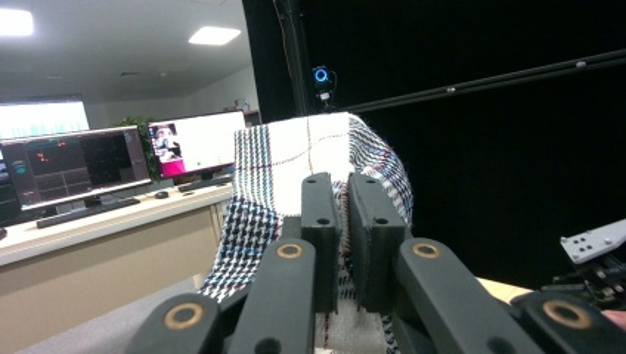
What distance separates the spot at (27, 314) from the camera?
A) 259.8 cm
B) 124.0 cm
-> B
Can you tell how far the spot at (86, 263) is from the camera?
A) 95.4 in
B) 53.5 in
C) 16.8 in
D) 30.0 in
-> B
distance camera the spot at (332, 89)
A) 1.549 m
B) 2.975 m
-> A
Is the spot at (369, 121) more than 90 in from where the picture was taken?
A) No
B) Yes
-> A
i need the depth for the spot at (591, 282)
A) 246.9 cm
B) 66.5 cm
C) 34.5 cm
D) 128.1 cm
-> C
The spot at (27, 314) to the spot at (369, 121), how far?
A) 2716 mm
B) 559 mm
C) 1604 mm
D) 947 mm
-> C
